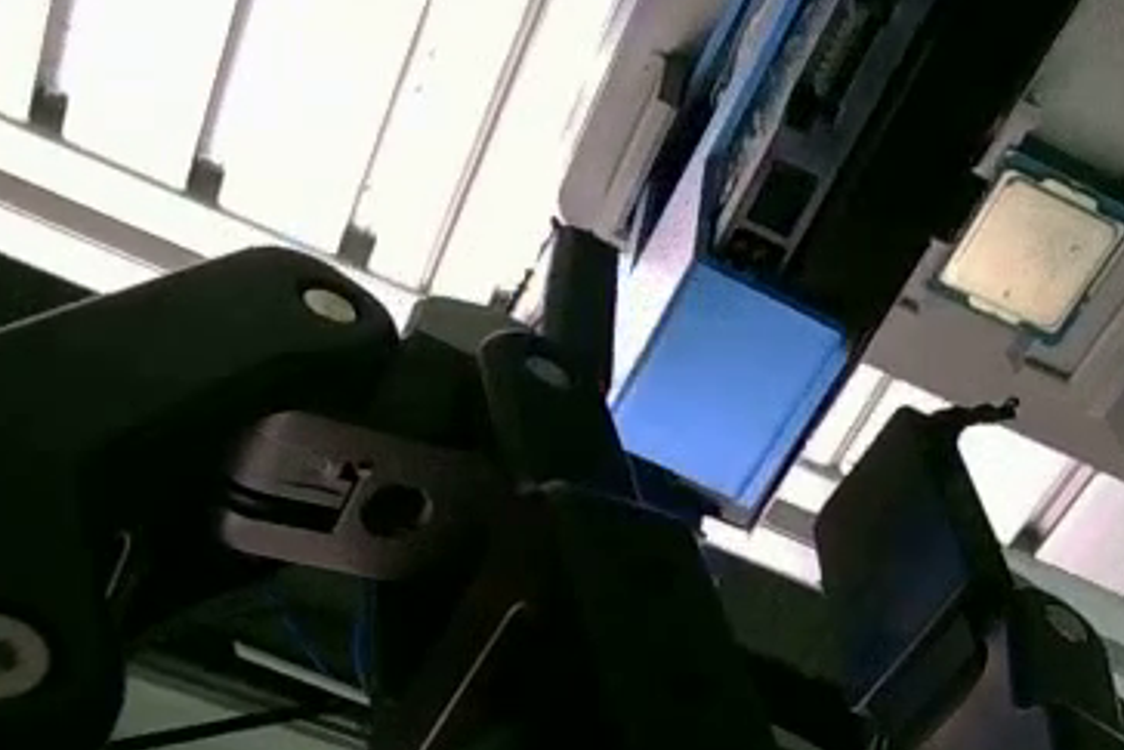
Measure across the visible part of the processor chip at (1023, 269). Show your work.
Physical size ~ 3.2 cm
Opposite edges: (995, 316), (1070, 191)
Apparent size = sqrt((1070 - 995)**2 + (316 - 191)**2) = 146 px
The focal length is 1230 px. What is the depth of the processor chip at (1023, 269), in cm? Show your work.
Distance = focal length * physical size / apparent size = 1230 * 3.2 / 146 = 27.0 cm
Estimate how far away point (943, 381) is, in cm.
30.9
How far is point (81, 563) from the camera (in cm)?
7.1
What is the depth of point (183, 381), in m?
0.089
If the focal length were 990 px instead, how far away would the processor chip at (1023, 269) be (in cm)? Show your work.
Distance = focal length * physical size / apparent size = 990 * 3.2 / 146 = 21.7 cm
